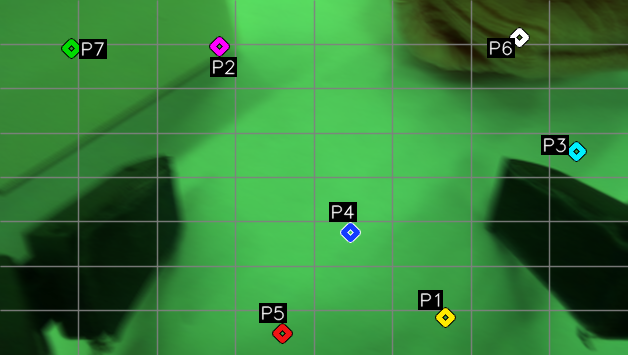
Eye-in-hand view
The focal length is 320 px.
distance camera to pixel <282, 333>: 3 inches
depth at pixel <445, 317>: 3 inches
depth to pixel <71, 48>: 3 inches
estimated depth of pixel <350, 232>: 4 inches
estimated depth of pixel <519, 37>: 4 inches
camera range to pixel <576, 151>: 4 inches
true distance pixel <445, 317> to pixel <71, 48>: 5 inches
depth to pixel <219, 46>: 4 inches
